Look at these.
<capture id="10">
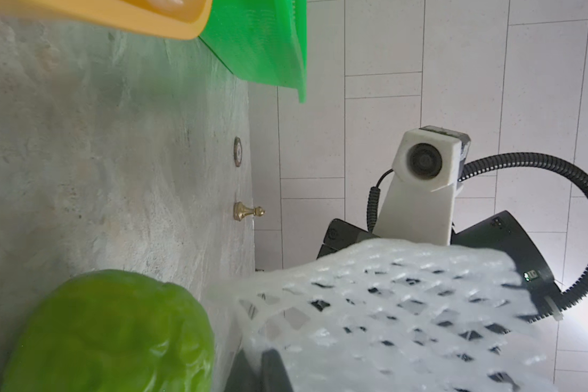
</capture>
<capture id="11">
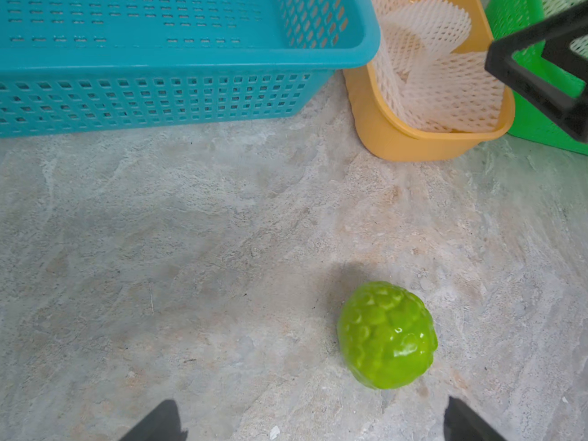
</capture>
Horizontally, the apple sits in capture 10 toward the left.
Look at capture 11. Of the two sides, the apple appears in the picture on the right.
